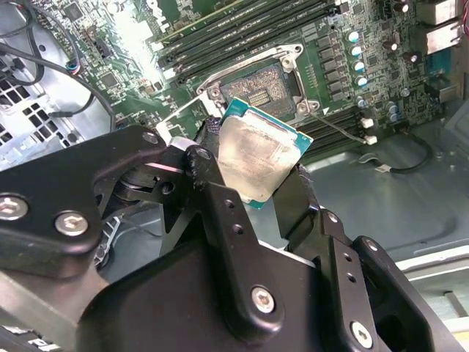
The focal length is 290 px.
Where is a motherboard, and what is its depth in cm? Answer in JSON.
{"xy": [357, 67], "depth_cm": 25.1}
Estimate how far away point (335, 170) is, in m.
0.301
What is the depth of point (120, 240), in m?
0.361
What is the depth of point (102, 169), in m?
0.080
